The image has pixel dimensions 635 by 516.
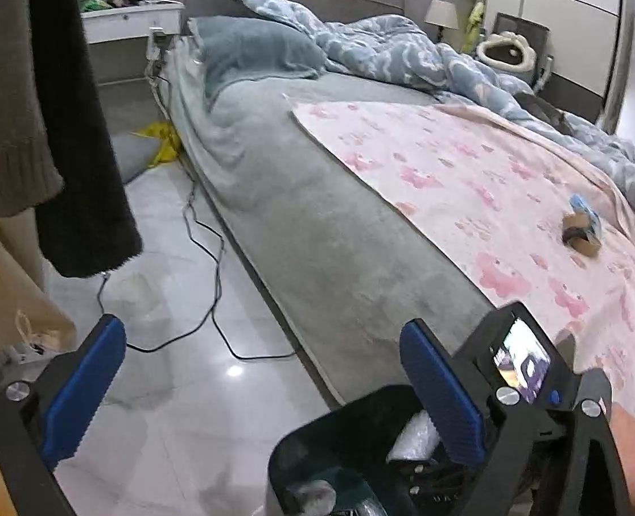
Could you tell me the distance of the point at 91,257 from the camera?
0.45 m

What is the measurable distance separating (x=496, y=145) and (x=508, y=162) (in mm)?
108

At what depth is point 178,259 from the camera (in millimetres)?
913

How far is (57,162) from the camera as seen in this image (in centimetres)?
34.3

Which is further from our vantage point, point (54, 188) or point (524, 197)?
point (524, 197)

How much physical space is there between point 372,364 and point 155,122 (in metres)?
1.59

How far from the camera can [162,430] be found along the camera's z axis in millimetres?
553

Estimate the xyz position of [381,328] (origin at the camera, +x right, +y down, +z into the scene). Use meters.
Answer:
(0.083, 0.091, 0.440)

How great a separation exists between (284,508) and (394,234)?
337 mm

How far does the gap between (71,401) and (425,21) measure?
111.44 inches

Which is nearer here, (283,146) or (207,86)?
(283,146)

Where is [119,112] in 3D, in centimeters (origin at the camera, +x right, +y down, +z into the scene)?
(-96.9, -71.6, 142.9)

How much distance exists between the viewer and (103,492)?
1.397 ft

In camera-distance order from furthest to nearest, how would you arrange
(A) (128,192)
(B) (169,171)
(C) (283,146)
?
(B) (169,171) → (A) (128,192) → (C) (283,146)

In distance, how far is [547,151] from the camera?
1.934 feet

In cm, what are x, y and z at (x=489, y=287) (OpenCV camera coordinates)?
(18.6, 3.5, 34.4)

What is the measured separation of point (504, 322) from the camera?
0.661ft

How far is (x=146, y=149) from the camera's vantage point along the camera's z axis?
124.3 centimetres

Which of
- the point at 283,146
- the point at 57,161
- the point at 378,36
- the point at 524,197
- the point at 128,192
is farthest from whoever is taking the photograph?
the point at 378,36

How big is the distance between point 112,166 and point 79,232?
4.39 inches

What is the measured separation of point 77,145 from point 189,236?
657mm

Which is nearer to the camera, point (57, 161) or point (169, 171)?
point (57, 161)

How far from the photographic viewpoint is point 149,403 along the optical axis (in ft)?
1.93
